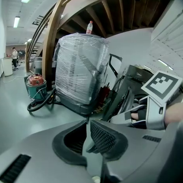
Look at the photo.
Depth of the red-and-green vacuum seen at (36,84) from the viewer? Answer in centimeters. Answer in JSON.

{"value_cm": 63.6}

How far away from the viewer does the spot at (119,90) sit? Answer in centimeters. Answer in JSON.

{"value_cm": 56.5}

What's the range from the camera to the spot at (89,75)? Answer in centimeters. Answer in JSON.

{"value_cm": 63.7}

At what distance from the camera does the spot at (89,42) appear? Answer in centimeters. Answer in JSON.

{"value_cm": 50.8}

Say how far the red-and-green vacuum seen at (36,84) is from the spot at (75,68). Answer in centimeters. Answer in JSON.

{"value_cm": 63.4}

how far is the spot at (54,67) from the spot at (96,73) in real life
Answer in centimeters. Answer in JSON.

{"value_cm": 121.5}

hey which is further back, the spot at (75,68) or the spot at (54,67)
Answer in JSON.

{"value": "spot at (54,67)"}

